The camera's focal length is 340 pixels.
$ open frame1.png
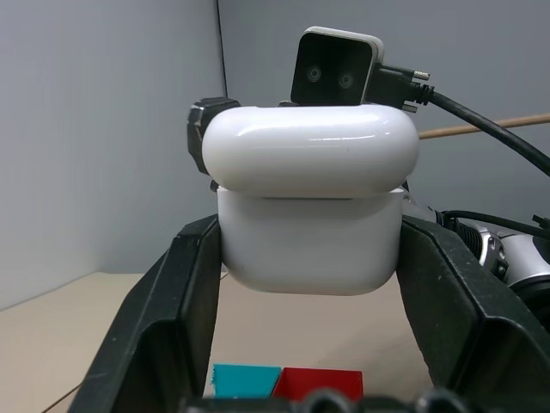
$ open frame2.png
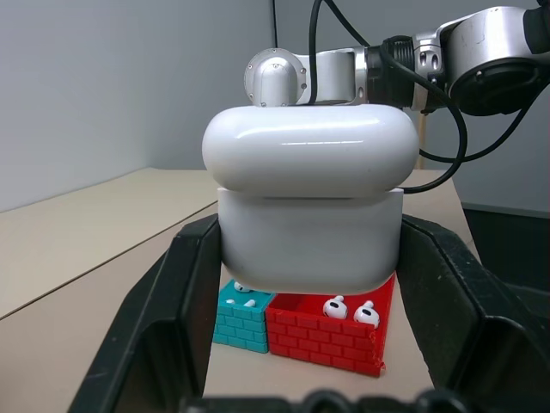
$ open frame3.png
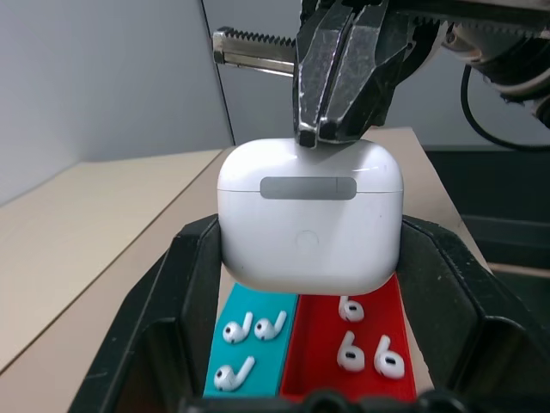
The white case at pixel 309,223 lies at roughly 9.0cm from the camera.
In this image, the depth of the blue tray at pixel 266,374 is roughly 21.9cm.
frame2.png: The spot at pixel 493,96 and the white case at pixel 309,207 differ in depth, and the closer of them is the white case at pixel 309,207.
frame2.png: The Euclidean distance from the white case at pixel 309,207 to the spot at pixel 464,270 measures 3.7cm.
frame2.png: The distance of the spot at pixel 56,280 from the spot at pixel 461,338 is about 38.8cm.
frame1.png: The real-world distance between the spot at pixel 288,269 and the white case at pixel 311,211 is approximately 1.7cm.
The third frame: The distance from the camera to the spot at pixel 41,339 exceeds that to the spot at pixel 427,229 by 21.0cm.
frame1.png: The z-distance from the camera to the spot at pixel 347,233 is 8.7cm.
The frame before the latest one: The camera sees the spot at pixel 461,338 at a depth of 6.2cm.
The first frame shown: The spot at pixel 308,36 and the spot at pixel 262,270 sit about 13.9cm from each other.
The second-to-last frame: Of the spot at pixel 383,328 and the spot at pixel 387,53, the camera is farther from the spot at pixel 387,53.
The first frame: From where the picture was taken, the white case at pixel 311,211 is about 8.7cm away.
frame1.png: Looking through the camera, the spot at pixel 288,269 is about 9.1cm away.
